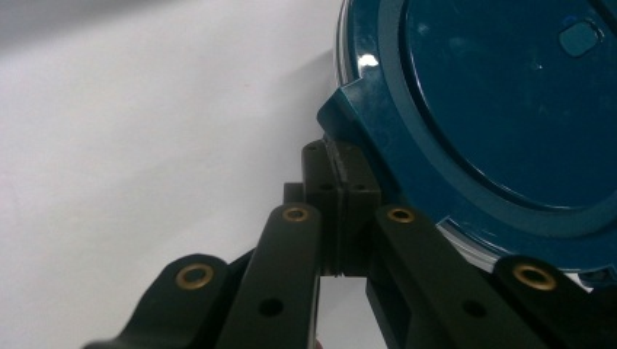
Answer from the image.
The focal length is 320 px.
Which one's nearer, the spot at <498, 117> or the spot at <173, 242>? The spot at <498, 117>.
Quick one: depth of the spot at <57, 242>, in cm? 12.3 centimeters.
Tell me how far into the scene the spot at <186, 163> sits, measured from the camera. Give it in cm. 14.3 centimeters.
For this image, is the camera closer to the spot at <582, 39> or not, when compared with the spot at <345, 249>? No.
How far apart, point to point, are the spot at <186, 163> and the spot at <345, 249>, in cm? 9.1 centimeters.
